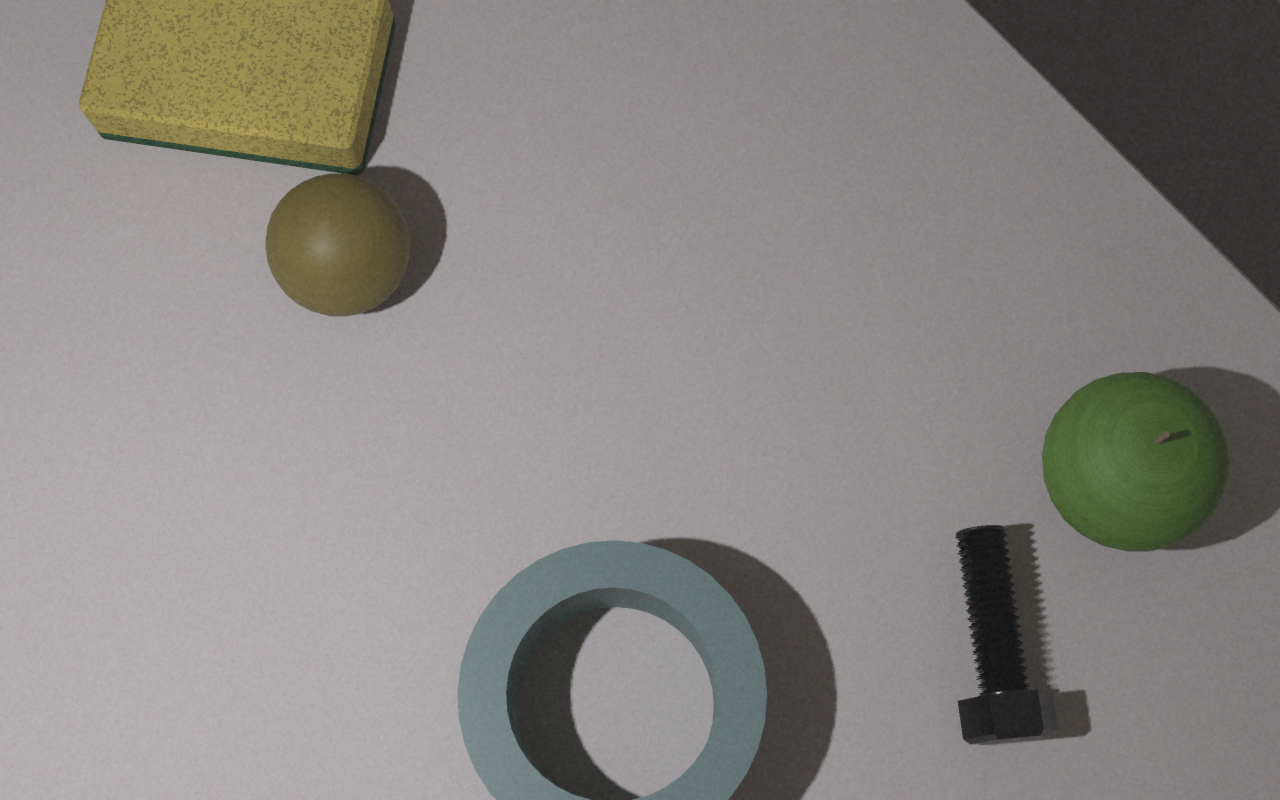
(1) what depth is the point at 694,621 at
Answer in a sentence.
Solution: Judging by eye, the point at 694,621 is 0.612 m from the camera.
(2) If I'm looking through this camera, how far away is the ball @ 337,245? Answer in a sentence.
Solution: The distance from the camera to the ball @ 337,245 comes out to 0.645 m.
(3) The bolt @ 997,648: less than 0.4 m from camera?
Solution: nope
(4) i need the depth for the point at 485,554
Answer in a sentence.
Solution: Measured from the camera, the point at 485,554 is 0.668 m away.
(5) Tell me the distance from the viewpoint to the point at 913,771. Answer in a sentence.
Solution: The camera sees the point at 913,771 at a depth of 0.645 m.
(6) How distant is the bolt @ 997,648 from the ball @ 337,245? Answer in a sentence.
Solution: The estimated distance from the bolt @ 997,648 to the ball @ 337,245 is 0.292 m.
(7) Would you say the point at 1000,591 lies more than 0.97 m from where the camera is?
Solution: nope
